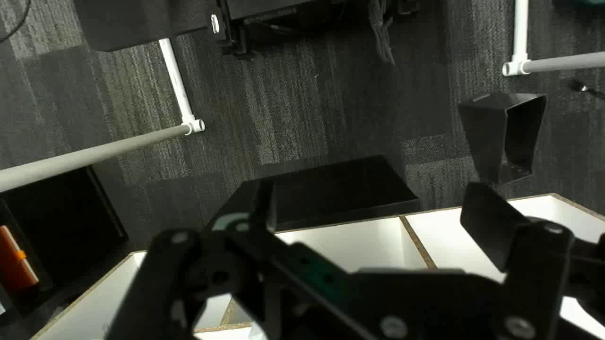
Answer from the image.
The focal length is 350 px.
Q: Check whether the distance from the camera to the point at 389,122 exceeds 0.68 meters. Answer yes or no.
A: Yes
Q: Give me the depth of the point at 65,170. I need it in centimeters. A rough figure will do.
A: ~70 centimeters
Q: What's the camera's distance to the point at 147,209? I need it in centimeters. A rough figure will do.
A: ~131 centimeters
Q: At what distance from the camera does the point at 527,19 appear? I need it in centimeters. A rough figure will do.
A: ~107 centimeters
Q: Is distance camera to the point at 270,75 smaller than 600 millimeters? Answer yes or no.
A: No
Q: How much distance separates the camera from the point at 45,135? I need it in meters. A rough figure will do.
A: ~1.30 meters
